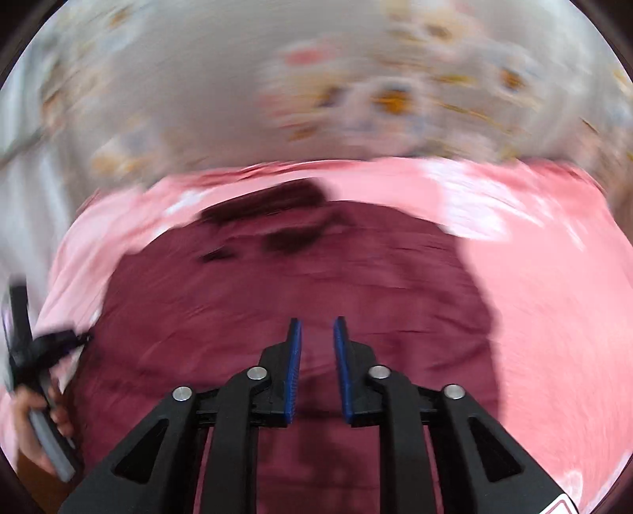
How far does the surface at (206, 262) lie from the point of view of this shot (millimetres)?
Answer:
around 330 millimeters
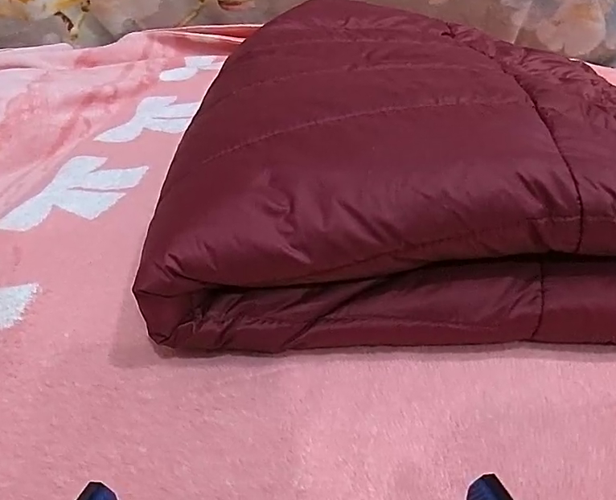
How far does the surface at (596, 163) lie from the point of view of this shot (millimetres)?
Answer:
around 157 millimeters
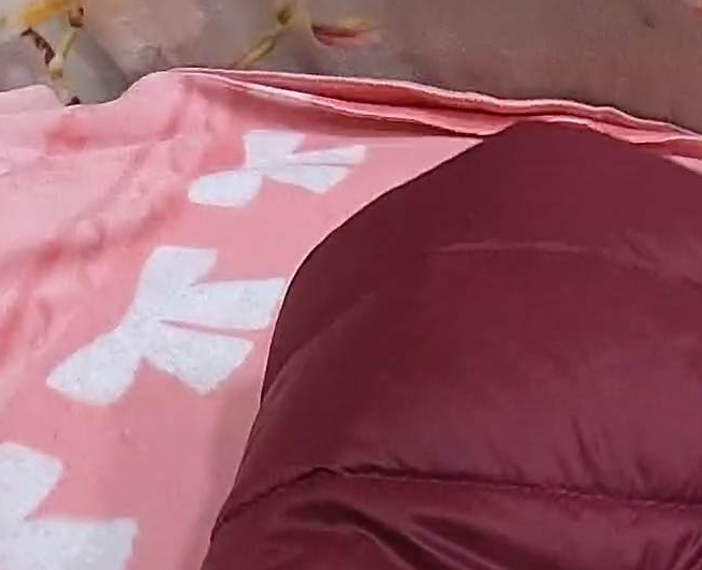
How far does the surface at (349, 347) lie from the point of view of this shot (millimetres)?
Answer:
around 142 millimeters
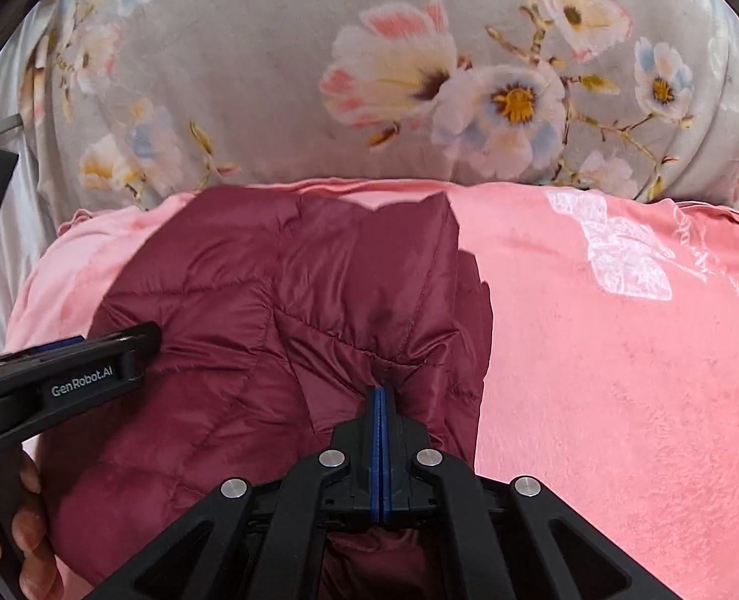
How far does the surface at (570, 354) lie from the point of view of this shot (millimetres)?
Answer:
around 186 millimeters
